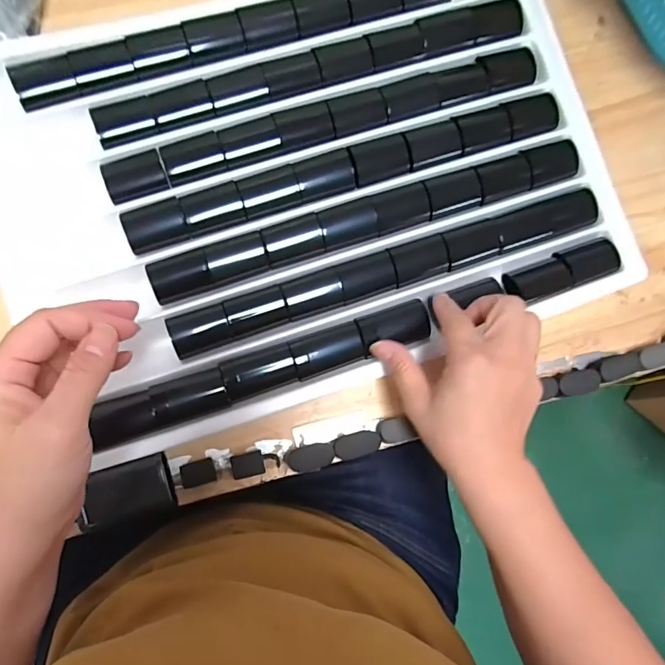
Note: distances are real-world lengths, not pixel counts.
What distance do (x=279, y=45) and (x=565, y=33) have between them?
0.895ft

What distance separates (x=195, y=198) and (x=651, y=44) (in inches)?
17.32

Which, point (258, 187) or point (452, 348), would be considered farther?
point (258, 187)

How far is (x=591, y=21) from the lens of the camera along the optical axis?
0.503m

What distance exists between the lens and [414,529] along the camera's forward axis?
0.441 metres

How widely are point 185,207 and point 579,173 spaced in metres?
0.338

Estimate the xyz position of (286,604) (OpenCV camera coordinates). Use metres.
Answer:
(-0.024, 0.138, 0.211)

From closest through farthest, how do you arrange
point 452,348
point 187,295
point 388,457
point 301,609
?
point 301,609 < point 452,348 < point 187,295 < point 388,457

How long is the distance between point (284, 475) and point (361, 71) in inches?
13.60

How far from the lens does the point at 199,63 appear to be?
0.407m

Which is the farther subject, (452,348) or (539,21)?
(539,21)

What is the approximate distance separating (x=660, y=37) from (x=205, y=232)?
0.439 m

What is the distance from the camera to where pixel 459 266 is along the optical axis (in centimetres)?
40.6

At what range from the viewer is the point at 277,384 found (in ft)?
1.189

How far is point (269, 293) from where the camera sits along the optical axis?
1.215ft

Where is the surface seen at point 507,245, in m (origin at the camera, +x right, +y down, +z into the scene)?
(0.144, -0.068, 0.416)

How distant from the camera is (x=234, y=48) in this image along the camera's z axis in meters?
0.416

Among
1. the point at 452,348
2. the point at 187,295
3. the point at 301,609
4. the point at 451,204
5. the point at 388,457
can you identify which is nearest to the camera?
the point at 301,609

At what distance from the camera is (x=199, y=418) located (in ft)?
1.145

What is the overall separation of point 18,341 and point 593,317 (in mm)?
443

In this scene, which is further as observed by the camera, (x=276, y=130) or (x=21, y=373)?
(x=276, y=130)

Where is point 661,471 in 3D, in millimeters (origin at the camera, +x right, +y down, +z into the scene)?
(816, 360, 1175)

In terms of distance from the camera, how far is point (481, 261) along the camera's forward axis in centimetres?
41.3
